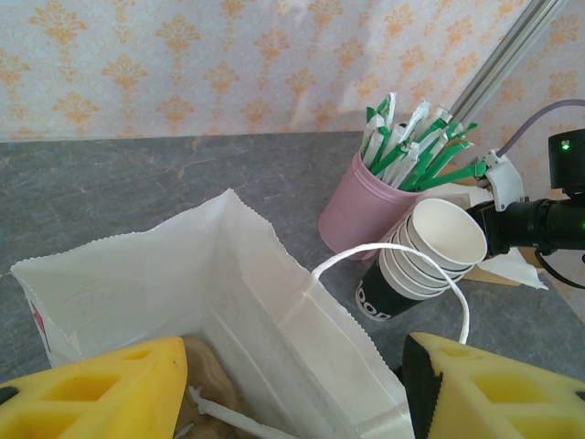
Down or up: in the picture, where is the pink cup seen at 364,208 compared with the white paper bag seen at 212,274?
up
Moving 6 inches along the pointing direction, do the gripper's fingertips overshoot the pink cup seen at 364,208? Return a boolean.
False
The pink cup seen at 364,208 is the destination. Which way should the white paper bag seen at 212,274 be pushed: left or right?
right
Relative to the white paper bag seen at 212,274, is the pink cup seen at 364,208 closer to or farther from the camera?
farther
